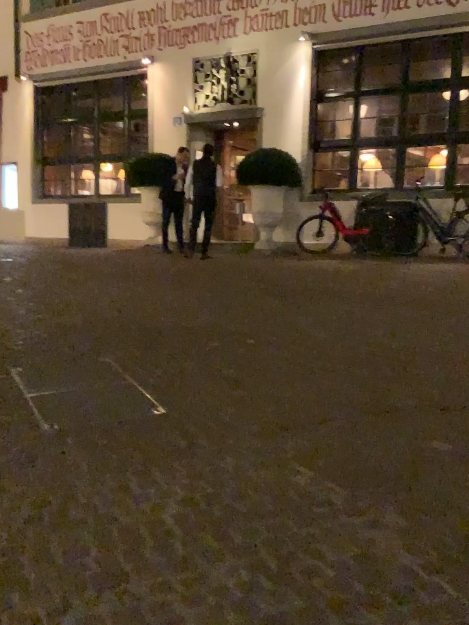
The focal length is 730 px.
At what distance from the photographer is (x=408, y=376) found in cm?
460

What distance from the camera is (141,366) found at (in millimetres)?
4898

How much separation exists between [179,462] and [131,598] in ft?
3.55

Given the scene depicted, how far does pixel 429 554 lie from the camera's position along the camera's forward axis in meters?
2.49

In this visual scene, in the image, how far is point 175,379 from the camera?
4590mm

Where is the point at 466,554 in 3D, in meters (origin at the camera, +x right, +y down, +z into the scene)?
(0.81, 0.84, 2.48)

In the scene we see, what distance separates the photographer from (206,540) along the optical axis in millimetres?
2600

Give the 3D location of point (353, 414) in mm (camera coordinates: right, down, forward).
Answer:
(651, 557, 3946)

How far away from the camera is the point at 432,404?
4085 millimetres

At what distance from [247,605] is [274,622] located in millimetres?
117

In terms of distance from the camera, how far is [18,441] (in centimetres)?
357

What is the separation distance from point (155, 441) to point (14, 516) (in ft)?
2.98

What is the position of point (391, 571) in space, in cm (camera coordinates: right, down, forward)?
(52, 87, 239)

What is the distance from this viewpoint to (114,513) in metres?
2.82

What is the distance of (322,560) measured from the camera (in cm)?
246
